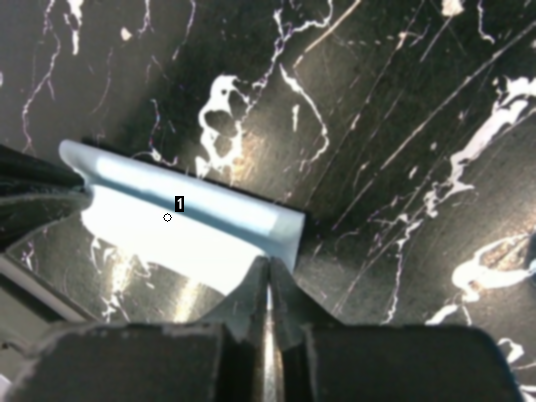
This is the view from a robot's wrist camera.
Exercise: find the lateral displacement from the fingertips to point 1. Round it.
5cm left
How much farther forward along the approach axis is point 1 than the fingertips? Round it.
approximately 3cm
